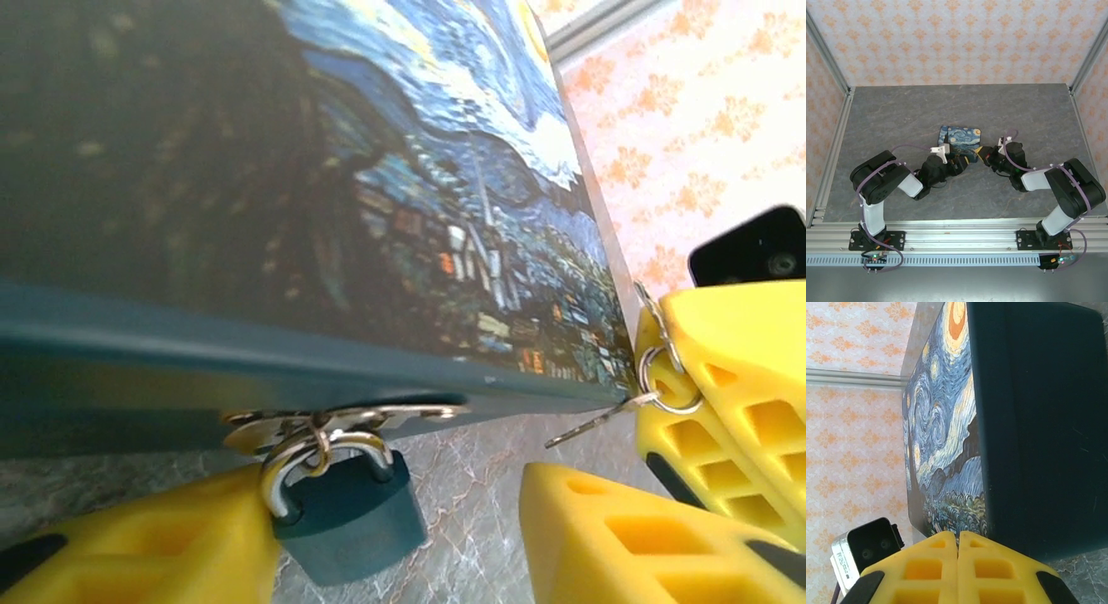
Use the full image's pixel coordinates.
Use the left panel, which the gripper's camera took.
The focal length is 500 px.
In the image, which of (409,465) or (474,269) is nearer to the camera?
(474,269)

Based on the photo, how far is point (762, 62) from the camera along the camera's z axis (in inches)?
22.10

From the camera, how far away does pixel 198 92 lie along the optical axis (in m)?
0.041

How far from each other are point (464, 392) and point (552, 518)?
2.9 centimetres

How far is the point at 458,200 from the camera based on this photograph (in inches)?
2.75

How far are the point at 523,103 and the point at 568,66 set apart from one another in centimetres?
68.2

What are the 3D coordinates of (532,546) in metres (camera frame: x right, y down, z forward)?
(0.024, 0.043, 0.087)

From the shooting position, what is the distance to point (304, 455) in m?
0.076

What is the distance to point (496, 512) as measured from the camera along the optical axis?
191 mm

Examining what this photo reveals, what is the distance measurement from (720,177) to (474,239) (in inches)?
25.36

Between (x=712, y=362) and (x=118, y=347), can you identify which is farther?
(x=712, y=362)

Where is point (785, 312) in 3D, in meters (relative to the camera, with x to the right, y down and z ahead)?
(0.083, 0.002, 0.105)

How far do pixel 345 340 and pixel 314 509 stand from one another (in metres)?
0.050

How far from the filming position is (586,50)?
0.675 m

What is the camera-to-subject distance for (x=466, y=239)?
68 millimetres

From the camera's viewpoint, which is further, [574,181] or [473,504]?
[473,504]

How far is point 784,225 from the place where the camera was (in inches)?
6.92
